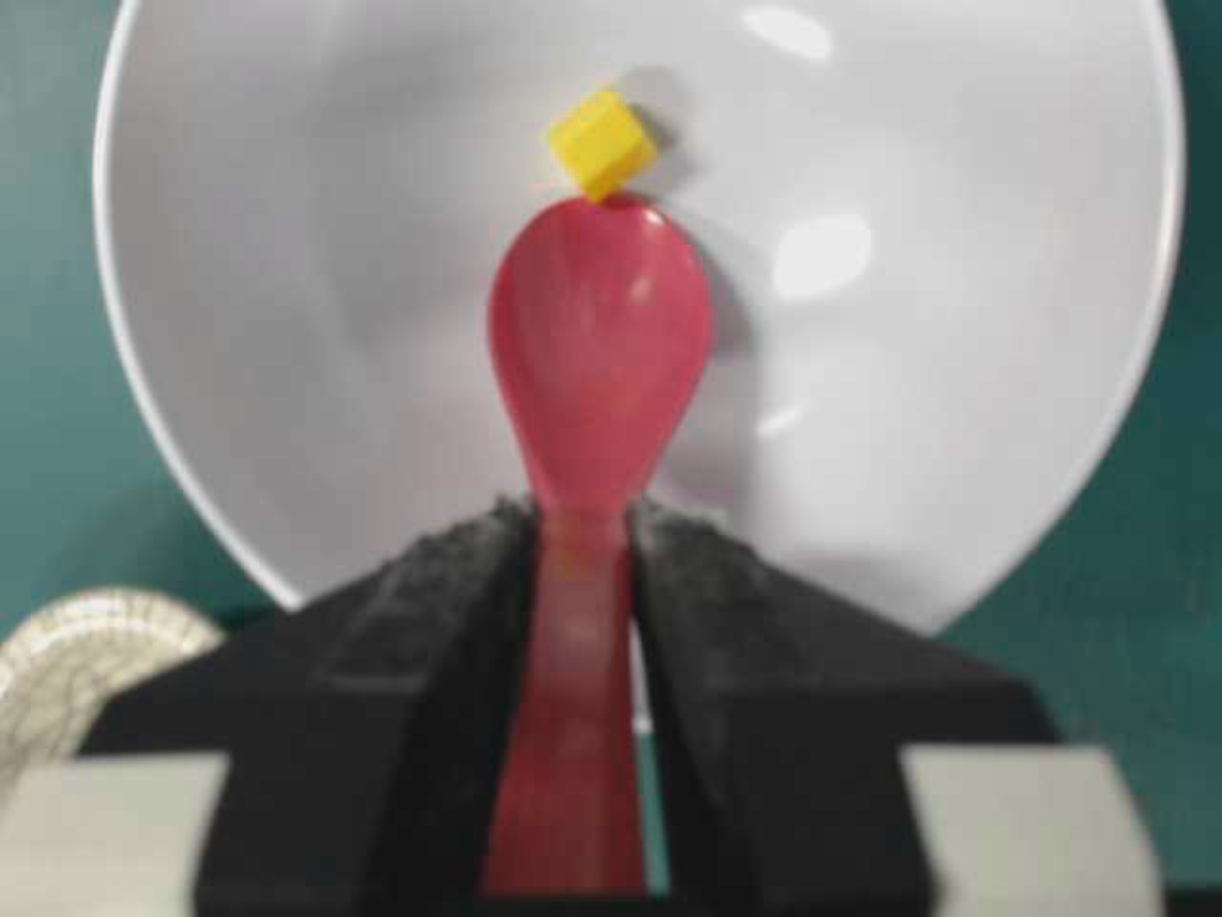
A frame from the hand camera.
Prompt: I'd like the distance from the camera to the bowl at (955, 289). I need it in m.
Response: 0.205 meters

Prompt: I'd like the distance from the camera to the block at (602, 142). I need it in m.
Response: 0.213 meters

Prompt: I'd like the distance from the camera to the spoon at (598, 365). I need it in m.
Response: 0.196 meters

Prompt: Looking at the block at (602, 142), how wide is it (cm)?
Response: 1.4 centimeters

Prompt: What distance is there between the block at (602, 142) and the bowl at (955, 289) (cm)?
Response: 6.5 centimeters

